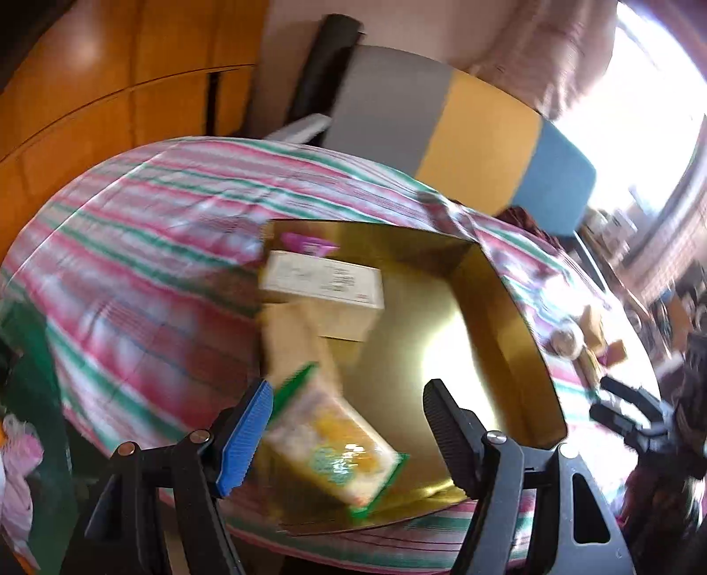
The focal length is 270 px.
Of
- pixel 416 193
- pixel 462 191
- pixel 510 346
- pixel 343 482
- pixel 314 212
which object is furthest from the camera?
pixel 462 191

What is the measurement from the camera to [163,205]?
0.334 metres

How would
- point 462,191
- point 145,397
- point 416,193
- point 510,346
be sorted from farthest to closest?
1. point 462,191
2. point 416,193
3. point 510,346
4. point 145,397

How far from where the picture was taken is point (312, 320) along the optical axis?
21.5cm

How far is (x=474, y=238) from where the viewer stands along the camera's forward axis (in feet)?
1.372

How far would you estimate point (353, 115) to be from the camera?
845 mm

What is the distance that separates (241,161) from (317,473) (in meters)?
0.537

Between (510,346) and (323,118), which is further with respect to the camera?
(323,118)

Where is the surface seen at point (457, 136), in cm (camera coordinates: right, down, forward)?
(40.7, -64.1, 80.5)

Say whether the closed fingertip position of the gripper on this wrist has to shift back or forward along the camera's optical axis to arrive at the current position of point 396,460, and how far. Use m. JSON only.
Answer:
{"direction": "forward", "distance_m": 0.052}

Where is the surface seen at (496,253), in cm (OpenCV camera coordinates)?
(29.1, -10.8, 46.8)

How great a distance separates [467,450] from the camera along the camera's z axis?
7.1 cm

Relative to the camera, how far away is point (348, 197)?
17.21 inches

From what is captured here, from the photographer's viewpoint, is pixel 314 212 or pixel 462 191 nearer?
pixel 314 212

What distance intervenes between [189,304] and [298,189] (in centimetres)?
27.6

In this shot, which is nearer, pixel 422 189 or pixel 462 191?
pixel 422 189

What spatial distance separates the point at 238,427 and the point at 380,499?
164mm

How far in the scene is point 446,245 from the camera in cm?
34.7

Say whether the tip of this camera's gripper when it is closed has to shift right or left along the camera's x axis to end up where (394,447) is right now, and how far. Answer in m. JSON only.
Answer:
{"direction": "right", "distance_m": 0.041}

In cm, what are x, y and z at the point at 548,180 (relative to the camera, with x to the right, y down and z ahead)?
(82.3, -52.6, 79.9)

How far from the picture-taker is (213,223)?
33.2 cm

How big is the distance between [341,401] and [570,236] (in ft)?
4.311

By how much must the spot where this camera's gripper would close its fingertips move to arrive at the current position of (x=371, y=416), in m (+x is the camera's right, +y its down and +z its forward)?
(0.021, 0.060, 0.095)

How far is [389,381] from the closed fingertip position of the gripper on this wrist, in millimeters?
132

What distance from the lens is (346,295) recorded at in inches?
9.18

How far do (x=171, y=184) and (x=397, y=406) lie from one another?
49.5cm

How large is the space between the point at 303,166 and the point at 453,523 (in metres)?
0.584
